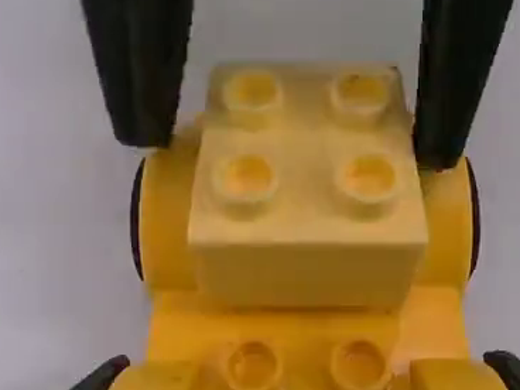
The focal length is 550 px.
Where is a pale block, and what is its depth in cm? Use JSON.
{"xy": [308, 273], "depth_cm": 7.8}
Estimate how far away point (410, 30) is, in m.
0.160
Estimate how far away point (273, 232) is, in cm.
7.4
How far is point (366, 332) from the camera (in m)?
0.087
